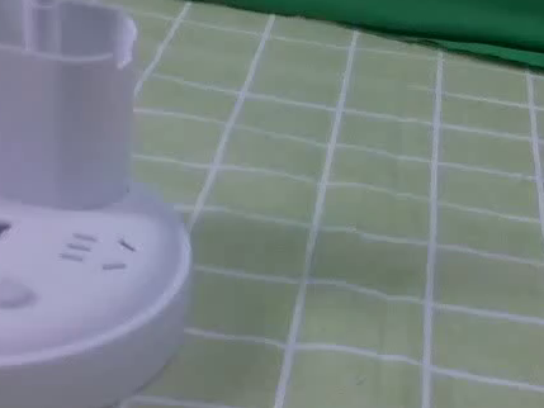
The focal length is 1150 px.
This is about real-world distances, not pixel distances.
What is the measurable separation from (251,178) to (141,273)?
5.17 inches

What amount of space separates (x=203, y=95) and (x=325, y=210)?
0.111 metres

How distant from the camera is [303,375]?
1.243 ft

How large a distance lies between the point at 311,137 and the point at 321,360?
0.167 m

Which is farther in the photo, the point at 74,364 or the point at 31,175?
the point at 31,175

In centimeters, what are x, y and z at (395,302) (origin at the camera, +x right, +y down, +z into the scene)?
(4.6, 3.6, 42.3)

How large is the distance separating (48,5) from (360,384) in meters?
0.164

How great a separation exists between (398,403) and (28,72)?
0.160 meters

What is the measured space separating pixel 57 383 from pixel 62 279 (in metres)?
0.037

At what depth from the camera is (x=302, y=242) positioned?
450 mm

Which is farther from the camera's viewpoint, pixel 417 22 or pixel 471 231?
pixel 417 22

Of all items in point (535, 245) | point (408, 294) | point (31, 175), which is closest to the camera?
point (31, 175)

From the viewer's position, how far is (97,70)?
0.374 m

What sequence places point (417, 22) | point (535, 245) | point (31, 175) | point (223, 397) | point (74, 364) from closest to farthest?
point (74, 364), point (223, 397), point (31, 175), point (535, 245), point (417, 22)

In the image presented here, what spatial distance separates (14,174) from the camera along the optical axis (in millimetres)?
393

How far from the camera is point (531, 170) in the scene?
527mm

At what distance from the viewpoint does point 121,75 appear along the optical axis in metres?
0.383

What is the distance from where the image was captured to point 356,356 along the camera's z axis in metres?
0.392

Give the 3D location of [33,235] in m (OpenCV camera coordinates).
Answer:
(-0.078, 0.010, 0.380)

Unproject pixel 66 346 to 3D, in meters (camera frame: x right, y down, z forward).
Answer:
(-0.060, 0.042, 0.337)

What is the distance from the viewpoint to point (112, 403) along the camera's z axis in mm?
355

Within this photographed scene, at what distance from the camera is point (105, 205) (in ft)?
1.314

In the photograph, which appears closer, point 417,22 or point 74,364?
point 74,364
